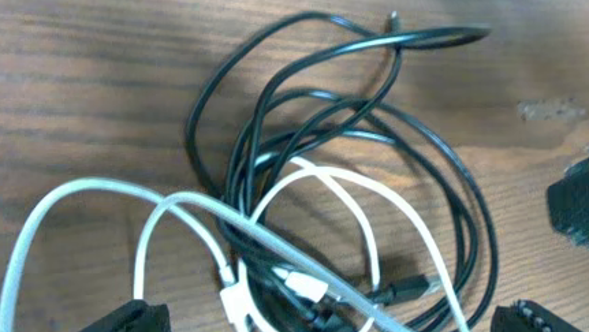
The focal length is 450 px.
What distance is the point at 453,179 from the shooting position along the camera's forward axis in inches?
10.52

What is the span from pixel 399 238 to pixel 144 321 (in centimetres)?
17.1

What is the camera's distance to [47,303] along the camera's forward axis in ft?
0.563

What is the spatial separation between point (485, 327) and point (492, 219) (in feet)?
0.217

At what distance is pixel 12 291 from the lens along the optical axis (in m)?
0.169

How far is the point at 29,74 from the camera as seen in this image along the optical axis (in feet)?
0.635

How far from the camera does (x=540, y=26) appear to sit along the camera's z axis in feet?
1.173

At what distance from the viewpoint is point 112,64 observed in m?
0.208

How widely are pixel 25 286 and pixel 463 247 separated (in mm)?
216

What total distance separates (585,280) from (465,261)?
0.359 feet

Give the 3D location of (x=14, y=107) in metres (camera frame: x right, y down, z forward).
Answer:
(-0.112, -0.024, 0.188)

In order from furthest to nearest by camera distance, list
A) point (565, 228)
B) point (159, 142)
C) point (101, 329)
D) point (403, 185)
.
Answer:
point (403, 185) → point (159, 142) → point (565, 228) → point (101, 329)

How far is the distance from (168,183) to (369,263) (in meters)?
0.107

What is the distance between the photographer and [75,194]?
0.612 ft

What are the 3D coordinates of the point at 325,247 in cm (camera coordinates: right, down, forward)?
(1.6, 4.1, 22.1)

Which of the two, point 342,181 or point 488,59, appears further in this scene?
point 488,59

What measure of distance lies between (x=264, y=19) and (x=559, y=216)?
182 mm

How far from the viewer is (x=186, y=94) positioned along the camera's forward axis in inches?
8.56

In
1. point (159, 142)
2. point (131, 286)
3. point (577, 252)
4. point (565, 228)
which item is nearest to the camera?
point (565, 228)

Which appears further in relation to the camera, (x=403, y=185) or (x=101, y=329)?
(x=403, y=185)

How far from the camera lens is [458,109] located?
0.287m

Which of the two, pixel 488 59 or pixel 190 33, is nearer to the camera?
pixel 190 33

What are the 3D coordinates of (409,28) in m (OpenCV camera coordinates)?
(0.077, -0.092, 0.292)
